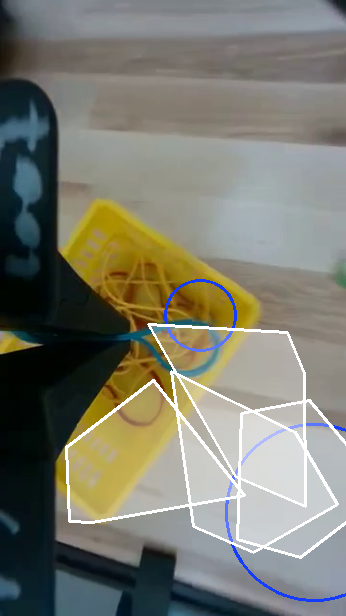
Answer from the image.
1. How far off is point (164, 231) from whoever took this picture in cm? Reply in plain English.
It's 23.5 cm away.
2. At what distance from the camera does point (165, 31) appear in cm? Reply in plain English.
Its depth is about 23.8 cm.
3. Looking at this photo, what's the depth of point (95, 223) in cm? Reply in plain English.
I'd say 19.5 cm.
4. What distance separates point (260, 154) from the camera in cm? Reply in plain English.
Roughly 22.5 cm.
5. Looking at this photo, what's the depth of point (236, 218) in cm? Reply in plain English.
Somewhere near 22.7 cm.
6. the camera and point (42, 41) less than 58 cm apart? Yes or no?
yes
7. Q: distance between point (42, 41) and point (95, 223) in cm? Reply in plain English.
Estimated: 18.5 cm.
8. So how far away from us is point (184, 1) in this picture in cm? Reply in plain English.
Maybe 23.6 cm.
